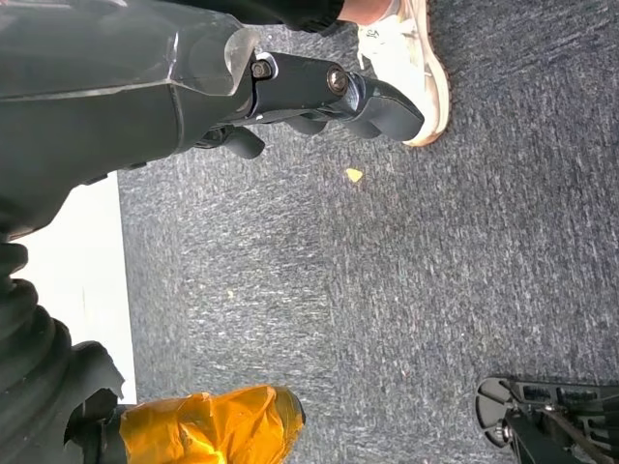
* **closer one (point x=515, y=193, point x=388, y=356):** point x=515, y=193
* **camera depth of point x=595, y=93 (centimetres):** 44.1
* **3D distance between point x=421, y=237 and point x=551, y=400 (centimetres):** 24.2
* **greater camera distance (point x=274, y=263, point x=421, y=237):** point x=274, y=263
* **measured depth of point x=551, y=400 (centimetres):** 45.4
* **depth to point x=150, y=304 (centimetres):** 104.5
